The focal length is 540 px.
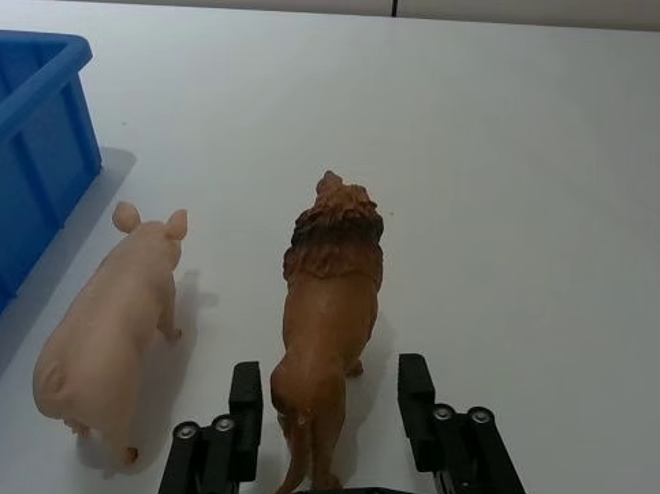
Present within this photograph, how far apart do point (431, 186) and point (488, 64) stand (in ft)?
0.567

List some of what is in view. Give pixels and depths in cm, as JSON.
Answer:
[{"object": "pig", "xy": [114, 330], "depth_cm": 16.0}]

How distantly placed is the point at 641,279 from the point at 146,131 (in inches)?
11.42

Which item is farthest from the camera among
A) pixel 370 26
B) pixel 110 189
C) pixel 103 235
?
pixel 370 26

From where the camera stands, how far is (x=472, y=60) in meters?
0.427

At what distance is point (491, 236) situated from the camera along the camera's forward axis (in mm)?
275

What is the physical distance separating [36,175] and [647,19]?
50.4 cm

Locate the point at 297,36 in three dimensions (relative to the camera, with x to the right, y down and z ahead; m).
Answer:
(-0.028, -0.179, 0.453)

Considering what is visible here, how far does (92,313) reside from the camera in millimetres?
163

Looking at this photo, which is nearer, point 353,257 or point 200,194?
point 353,257

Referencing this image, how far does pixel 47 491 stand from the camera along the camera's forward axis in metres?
0.172

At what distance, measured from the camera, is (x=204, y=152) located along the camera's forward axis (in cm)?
32.4

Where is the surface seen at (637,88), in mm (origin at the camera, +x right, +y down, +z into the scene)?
(226, -117, 398)

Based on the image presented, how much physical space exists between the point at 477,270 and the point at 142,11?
404 mm

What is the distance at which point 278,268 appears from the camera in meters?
0.253

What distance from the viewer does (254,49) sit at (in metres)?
0.433

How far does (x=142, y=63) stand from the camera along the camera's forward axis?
410mm

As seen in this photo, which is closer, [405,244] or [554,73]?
[405,244]
